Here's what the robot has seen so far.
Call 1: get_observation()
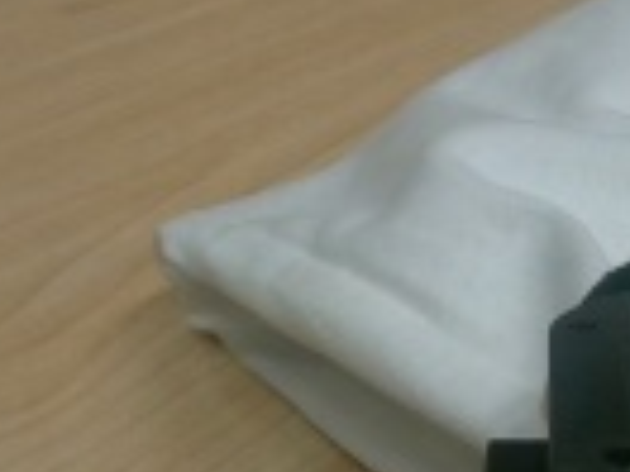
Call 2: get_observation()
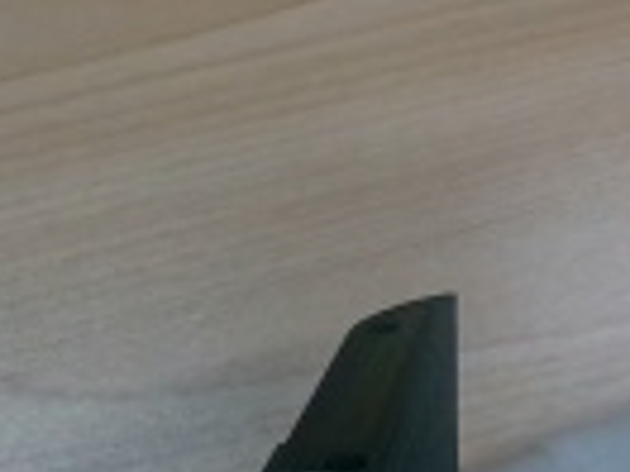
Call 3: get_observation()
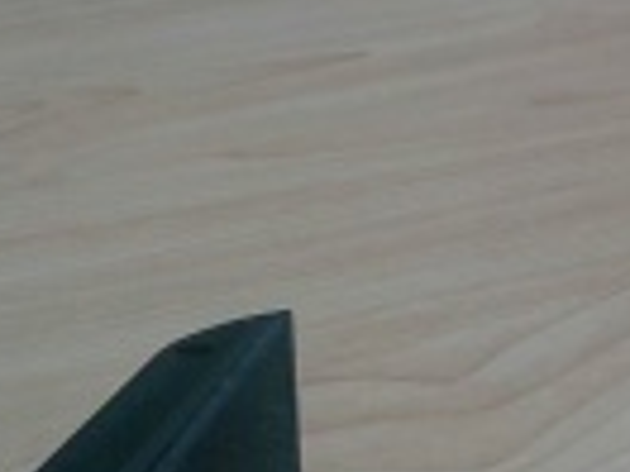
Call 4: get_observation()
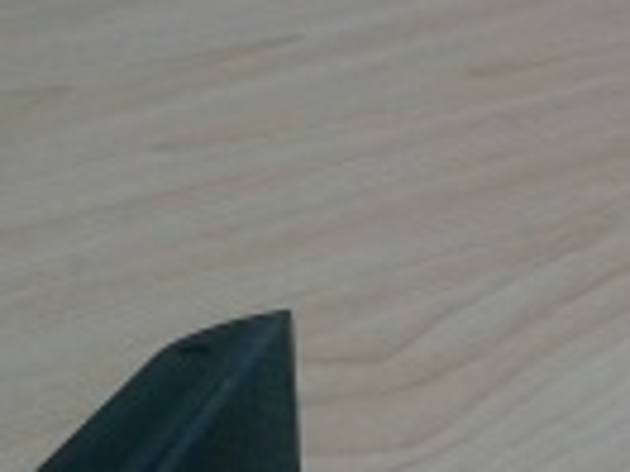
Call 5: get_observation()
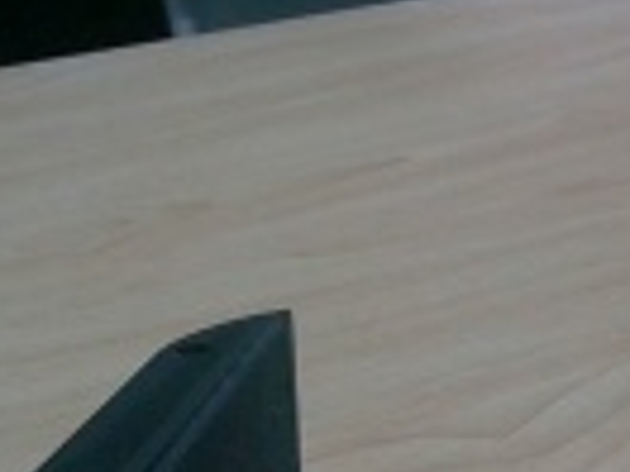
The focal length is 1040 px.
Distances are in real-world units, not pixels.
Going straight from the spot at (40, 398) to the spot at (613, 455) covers 146 millimeters.
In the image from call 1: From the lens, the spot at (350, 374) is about 179 millimeters away.
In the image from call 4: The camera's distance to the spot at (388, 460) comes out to 186 millimeters.
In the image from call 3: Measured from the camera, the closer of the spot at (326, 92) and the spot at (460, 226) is the spot at (460, 226).
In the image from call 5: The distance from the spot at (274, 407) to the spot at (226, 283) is 226 millimeters.
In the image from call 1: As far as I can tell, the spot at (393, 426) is 173 millimeters from the camera.
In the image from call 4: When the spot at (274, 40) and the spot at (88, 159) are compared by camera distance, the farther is the spot at (274, 40).
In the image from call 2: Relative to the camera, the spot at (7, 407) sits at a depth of 124 millimeters.
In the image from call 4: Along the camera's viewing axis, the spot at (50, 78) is 341 millimeters out.
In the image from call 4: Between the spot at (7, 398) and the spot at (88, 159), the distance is 93 millimeters.
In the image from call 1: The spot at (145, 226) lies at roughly 241 millimeters from the camera.
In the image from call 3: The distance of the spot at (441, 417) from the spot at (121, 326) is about 75 millimeters.
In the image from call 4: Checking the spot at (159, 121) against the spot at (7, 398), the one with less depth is the spot at (7, 398).
